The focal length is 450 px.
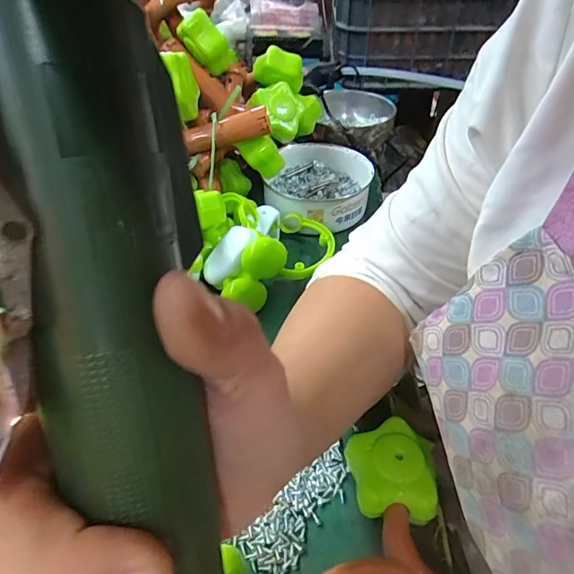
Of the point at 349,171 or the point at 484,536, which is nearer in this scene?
the point at 484,536

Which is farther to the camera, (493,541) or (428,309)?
(428,309)

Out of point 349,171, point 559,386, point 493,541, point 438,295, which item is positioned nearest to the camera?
point 559,386

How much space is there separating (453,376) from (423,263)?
0.283 ft

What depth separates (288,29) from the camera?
834mm

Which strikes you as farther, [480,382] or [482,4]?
[482,4]

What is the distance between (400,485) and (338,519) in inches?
2.37

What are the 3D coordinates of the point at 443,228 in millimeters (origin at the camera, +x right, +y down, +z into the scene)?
(98, -37, 282)

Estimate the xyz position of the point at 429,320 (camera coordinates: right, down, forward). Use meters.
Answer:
(0.084, 0.020, 0.266)

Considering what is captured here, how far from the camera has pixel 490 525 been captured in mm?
221

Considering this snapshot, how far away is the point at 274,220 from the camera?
512 millimetres

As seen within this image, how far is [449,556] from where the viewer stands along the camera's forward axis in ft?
0.99

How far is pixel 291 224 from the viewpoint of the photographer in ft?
1.79

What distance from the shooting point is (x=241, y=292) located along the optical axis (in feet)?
1.46

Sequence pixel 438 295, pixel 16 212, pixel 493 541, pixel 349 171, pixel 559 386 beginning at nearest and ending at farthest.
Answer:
pixel 16 212 → pixel 559 386 → pixel 493 541 → pixel 438 295 → pixel 349 171

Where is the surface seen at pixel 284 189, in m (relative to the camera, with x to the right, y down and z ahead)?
(-0.003, -0.132, 0.609)

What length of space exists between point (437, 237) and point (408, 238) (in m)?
0.02

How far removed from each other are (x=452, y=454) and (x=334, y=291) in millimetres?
125

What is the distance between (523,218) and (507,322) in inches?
2.08

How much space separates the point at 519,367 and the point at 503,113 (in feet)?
0.42

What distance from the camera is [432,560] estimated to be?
300 millimetres

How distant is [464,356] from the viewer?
23.8cm

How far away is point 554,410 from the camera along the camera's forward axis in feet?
0.64
